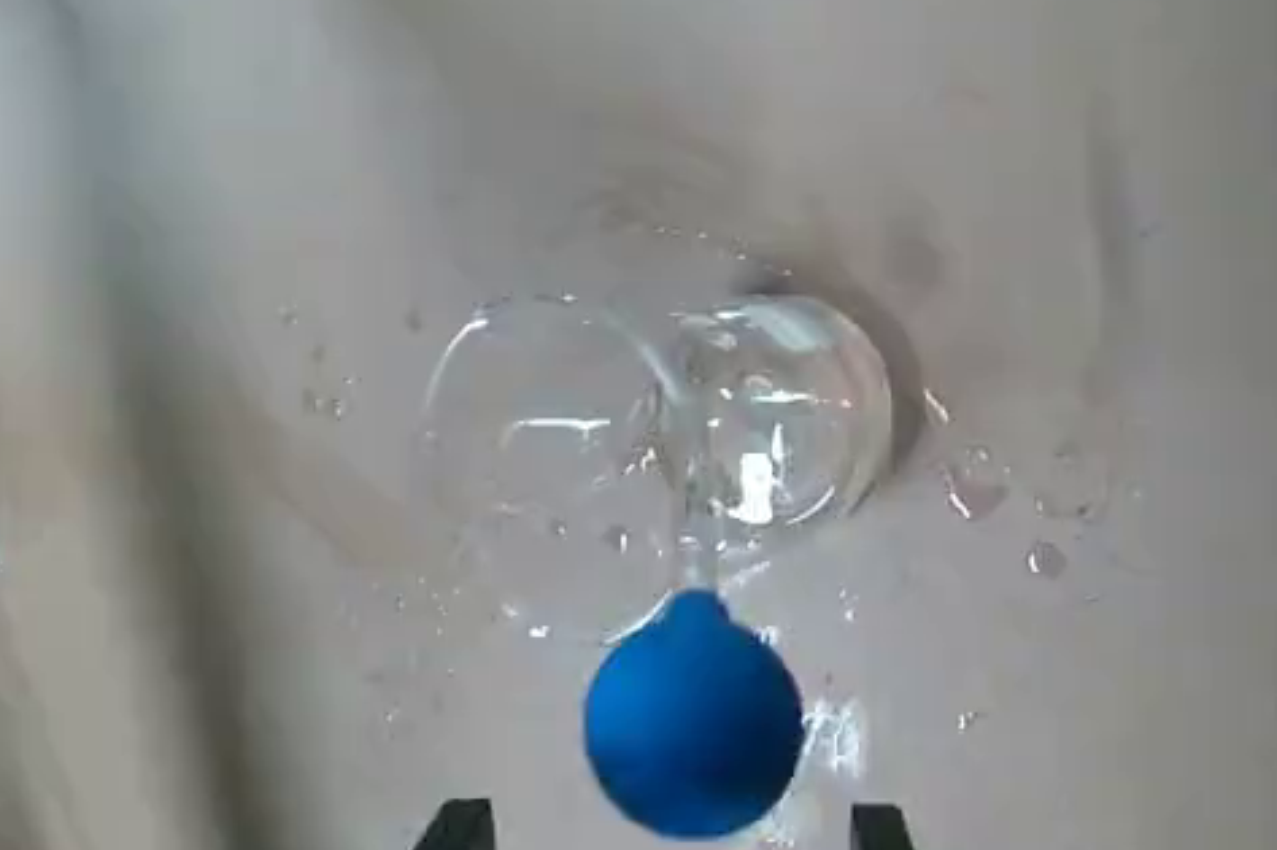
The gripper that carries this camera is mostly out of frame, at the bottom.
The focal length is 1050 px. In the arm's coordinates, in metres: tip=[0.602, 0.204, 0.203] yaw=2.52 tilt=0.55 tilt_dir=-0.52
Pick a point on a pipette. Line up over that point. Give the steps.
Pipette: pixel (692, 721)
Spot straight below the gripper: (678, 842)
Error right in the image ≈ 0.002 m
Error up in the image ≈ 0.019 m
Image right, in the arm's axes = (cos(yaw), sin(yaw)) = (cos(2.52), sin(2.52)) = (-0.813, 0.582)
Image up, in the arm's axes = (-sin(yaw), cos(yaw)) = (-0.582, -0.813)
Move = error right × image right + error up × image up = 0.002 × (-0.813, 0.582) + 0.019 × (-0.582, -0.813) = (-0.013, -0.014) m
New position = tip + move = (0.602, 0.204) + (-0.013, -0.014) = (0.589, 0.190) m
Distance to move = √((-0.013)² + (-0.014)²) = 0.019 m
Lined up before the move (within 0.02 m)? 0.019 < 0.02, so yes
